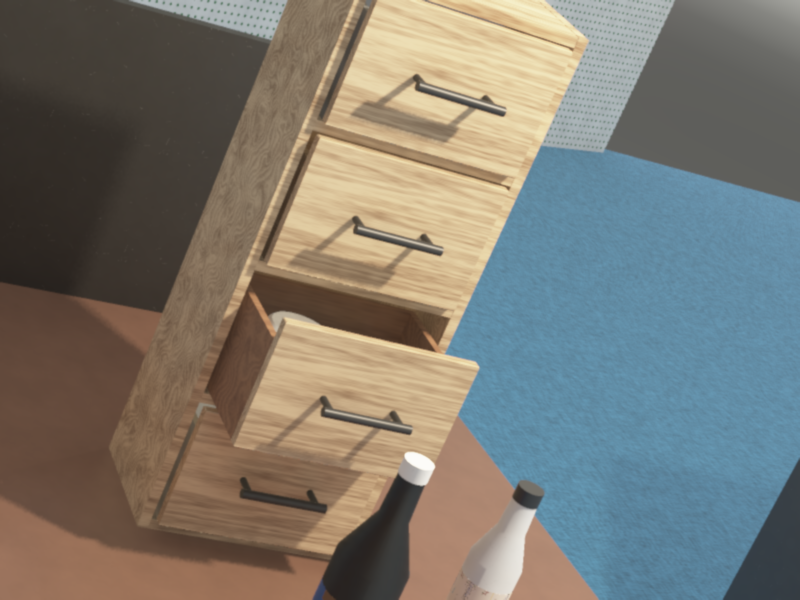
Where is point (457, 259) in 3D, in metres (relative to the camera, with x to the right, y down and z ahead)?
(0.061, -0.043, 2.084)

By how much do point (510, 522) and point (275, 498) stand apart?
259 millimetres

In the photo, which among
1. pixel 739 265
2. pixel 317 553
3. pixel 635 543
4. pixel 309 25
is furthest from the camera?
pixel 739 265

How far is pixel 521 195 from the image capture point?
639.2cm

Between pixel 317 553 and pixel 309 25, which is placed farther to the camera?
pixel 317 553

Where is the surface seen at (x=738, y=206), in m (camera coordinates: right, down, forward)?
(1.292, -0.357, 7.452)

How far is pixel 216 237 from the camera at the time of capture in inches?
82.96

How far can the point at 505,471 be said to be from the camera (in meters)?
4.351

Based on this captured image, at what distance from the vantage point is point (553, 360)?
16.782ft

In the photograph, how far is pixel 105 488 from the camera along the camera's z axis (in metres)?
2.176

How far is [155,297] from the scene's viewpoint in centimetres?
265.4

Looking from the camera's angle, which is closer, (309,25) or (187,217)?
(309,25)

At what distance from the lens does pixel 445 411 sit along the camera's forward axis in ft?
6.734

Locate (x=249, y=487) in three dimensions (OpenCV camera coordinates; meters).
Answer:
(-0.163, 0.203, 2.112)

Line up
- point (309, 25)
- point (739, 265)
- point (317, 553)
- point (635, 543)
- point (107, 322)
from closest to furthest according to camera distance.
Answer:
point (309, 25) → point (317, 553) → point (107, 322) → point (635, 543) → point (739, 265)

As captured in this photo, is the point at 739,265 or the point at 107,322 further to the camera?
the point at 739,265

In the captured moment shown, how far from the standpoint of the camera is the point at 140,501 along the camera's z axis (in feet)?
7.012

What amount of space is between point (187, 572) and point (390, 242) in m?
0.419

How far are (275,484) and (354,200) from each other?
34.7 cm

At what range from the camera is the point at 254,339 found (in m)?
2.006

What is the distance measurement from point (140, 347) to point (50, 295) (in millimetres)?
144

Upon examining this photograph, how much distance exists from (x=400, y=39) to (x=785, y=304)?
4.731 meters

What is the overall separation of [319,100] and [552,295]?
3.678m
